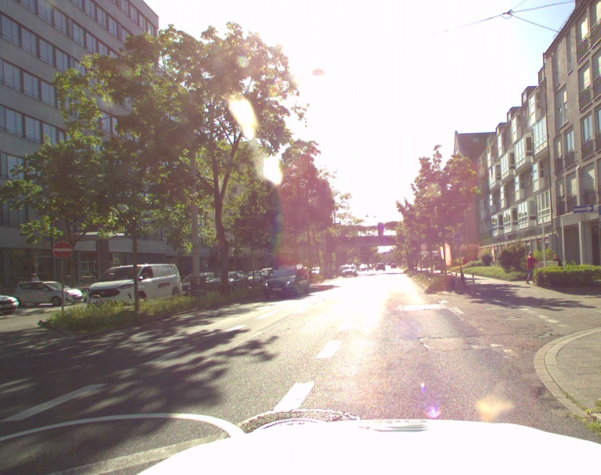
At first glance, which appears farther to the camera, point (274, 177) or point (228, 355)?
point (274, 177)

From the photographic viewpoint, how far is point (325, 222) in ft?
134

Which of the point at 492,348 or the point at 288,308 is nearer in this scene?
the point at 492,348

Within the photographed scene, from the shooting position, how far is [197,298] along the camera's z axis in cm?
2020

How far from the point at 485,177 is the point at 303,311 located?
47275mm

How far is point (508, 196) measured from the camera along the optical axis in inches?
1656

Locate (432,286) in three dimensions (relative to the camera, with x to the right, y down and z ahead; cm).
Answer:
(736, 261, 2208)

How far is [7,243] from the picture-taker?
1538 inches

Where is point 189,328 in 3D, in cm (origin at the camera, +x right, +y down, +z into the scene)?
(-282, 245, 1219)

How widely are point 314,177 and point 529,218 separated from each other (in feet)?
64.4

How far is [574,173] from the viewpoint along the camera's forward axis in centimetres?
2312

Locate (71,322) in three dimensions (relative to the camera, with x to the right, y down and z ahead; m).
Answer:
(-6.47, 2.52, 14.00)

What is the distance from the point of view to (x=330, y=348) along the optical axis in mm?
7390

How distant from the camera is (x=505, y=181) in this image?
41220mm

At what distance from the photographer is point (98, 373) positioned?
278 inches

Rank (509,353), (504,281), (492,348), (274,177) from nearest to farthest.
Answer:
(509,353) < (492,348) < (504,281) < (274,177)

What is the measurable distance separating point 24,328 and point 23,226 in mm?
21011

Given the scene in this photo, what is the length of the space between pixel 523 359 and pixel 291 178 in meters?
31.4

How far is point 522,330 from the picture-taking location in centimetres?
788

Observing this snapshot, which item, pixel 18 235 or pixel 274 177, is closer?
pixel 274 177

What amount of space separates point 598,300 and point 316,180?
30470 millimetres

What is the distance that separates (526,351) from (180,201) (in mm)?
14268

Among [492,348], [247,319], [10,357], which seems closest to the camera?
[492,348]
